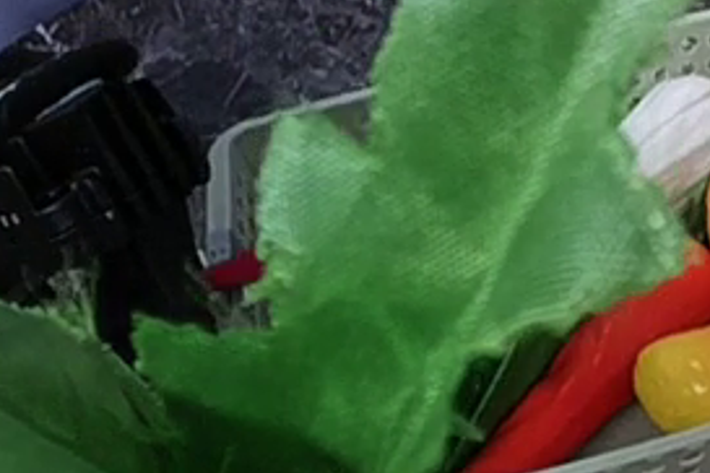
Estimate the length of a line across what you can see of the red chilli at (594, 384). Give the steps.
True size ≈ 3.5 cm
Edges: (562, 350), (619, 410)
Size in the image = √((619 - 562)² + (410 - 350)²) = 83 px
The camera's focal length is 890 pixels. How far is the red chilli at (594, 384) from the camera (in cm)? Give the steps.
Depth = focal length · true size / size in the image = 890 · 3.5 / 83 = 37.5 cm
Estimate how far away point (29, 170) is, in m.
0.137
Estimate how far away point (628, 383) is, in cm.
35.3
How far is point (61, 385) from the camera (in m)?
0.065
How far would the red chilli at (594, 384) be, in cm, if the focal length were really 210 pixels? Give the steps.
Depth = focal length · true size / size in the image = 210 · 3.5 / 83 = 8.9 cm
